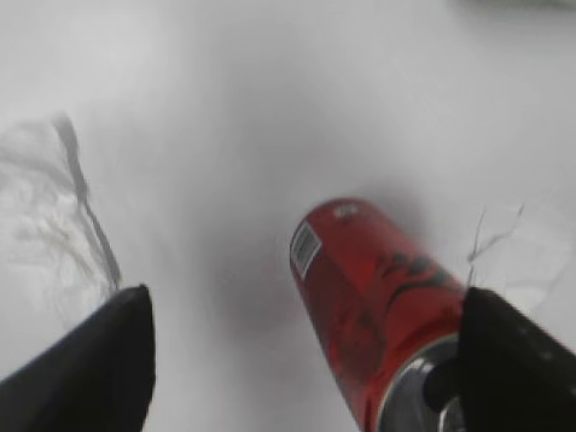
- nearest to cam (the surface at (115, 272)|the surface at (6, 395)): The surface at (6, 395)
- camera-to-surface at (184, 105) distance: 27.4 centimetres
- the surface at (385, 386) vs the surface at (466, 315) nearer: The surface at (466, 315)
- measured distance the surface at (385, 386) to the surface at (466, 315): 6.2 centimetres
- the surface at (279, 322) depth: 31.3 centimetres
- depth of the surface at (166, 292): 29.8 centimetres
